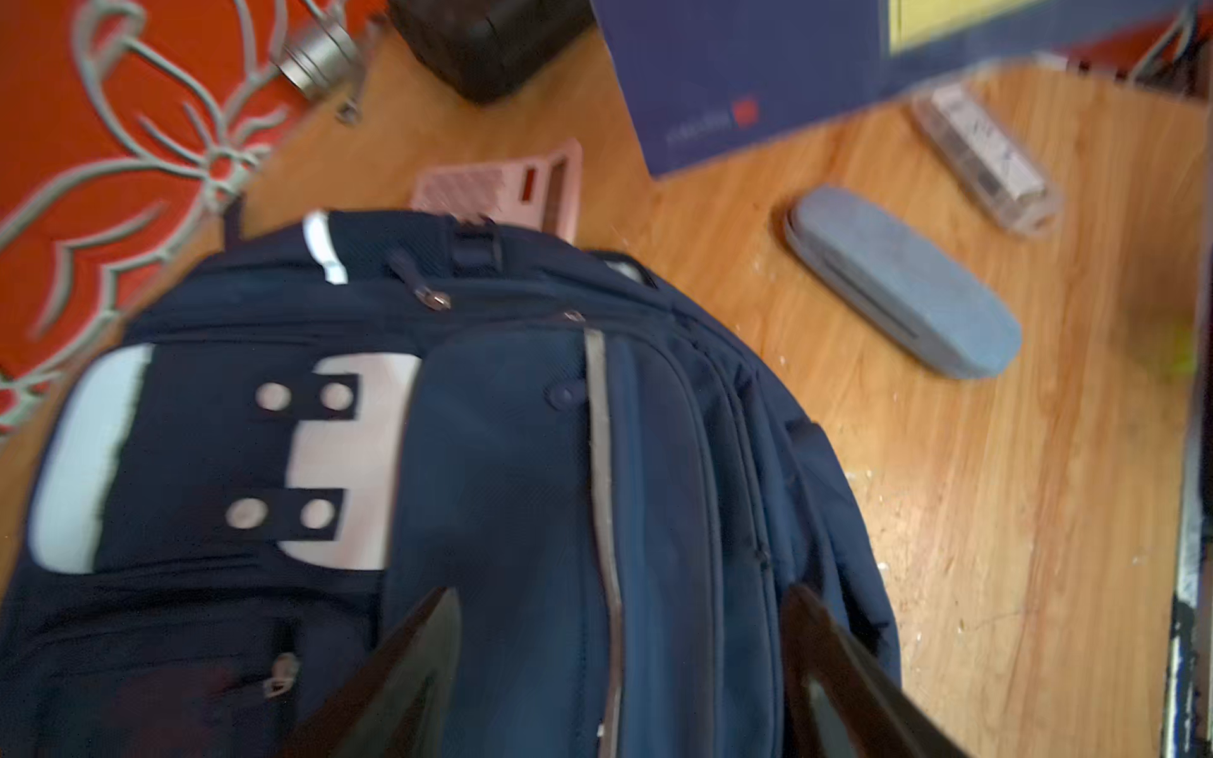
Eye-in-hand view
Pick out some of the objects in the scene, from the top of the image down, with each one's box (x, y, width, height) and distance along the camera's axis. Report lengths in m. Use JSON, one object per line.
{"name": "black case", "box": [389, 0, 204, 104], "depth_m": 0.342}
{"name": "dark blue box", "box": [593, 0, 593, 176], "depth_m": 0.129}
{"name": "silver metal cylinder", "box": [278, 18, 81, 82], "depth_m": 0.375}
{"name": "clear plastic box", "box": [910, 83, 153, 153], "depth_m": 0.316}
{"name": "navy blue backpack", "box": [0, 212, 900, 546], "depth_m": 0.241}

